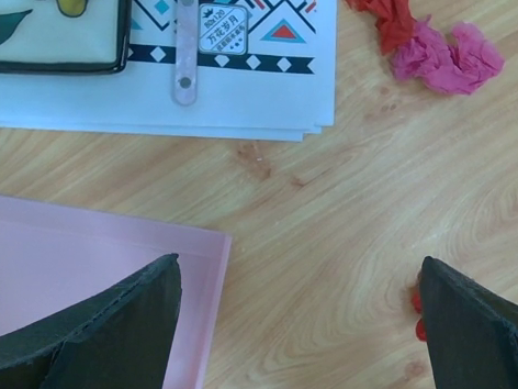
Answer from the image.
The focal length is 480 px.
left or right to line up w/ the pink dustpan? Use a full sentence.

Compared with the jaws, the pink dustpan is off to the left.

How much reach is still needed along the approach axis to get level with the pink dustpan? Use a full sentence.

Projected onto the approach axis, the distance from the fingertips to the pink dustpan comes to 7.0 centimetres.

